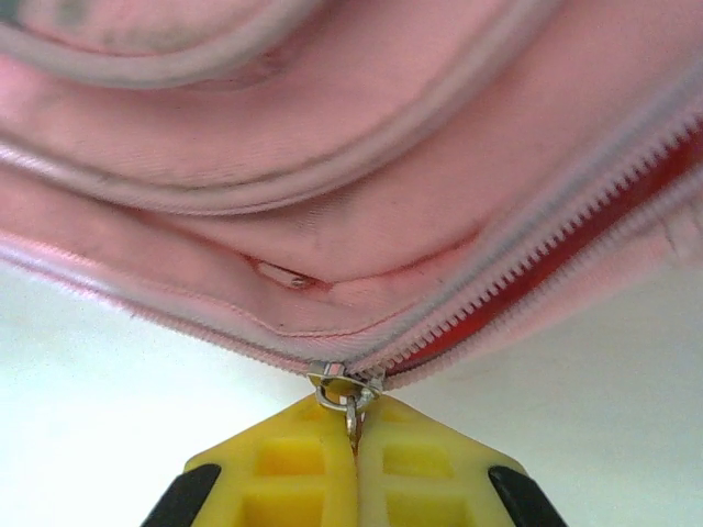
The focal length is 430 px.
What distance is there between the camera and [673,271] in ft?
0.43

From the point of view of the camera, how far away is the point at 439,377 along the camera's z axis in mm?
146

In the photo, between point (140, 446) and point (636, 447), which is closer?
point (636, 447)

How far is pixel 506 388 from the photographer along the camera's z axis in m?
0.14

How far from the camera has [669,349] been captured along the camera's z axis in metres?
0.13

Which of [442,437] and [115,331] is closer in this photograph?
[442,437]

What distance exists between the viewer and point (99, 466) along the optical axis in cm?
17.2

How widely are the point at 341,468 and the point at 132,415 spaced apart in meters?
0.14

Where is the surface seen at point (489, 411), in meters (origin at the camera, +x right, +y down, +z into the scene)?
(0.046, 0.049, 0.143)

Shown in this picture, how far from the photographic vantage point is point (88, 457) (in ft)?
0.57

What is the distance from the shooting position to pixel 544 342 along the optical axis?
0.14 m

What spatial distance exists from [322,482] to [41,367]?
17.1 cm

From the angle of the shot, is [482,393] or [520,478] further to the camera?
[482,393]

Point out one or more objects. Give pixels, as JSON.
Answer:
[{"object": "zip", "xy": [527, 258]}]

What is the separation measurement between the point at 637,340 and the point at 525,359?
0.03m

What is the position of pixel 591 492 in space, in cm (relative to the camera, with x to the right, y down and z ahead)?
(7.7, 7.3, 13.6)

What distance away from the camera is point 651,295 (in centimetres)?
13.4
